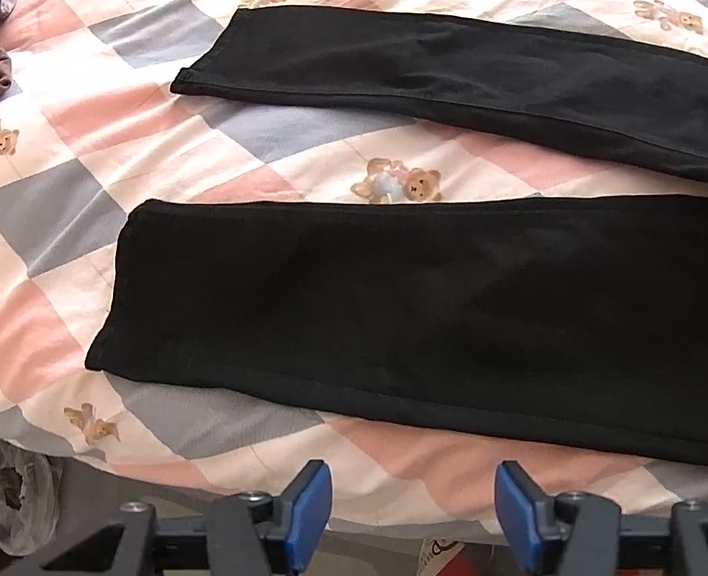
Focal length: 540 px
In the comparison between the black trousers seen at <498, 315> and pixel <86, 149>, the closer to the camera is the black trousers seen at <498, 315>.
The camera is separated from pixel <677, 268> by 13.2 in.
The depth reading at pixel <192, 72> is 20.6 in.
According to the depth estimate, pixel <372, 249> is 15.6 in from the camera.
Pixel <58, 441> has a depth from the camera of 19.2 in.
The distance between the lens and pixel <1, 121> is 20.0 in.
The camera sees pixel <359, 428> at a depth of 14.6 in.
